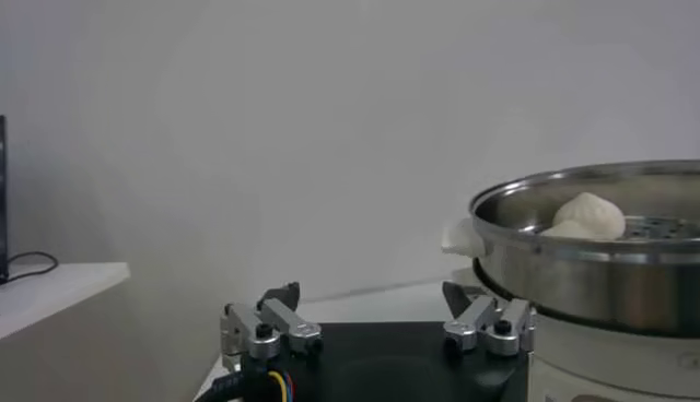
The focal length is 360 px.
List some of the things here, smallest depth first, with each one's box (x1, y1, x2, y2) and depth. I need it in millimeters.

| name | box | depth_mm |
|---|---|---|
| metal steamer pot | [443, 161, 700, 338] | 251 |
| white steamed bun | [540, 221, 598, 239] | 365 |
| white steamed bun | [549, 192, 626, 240] | 419 |

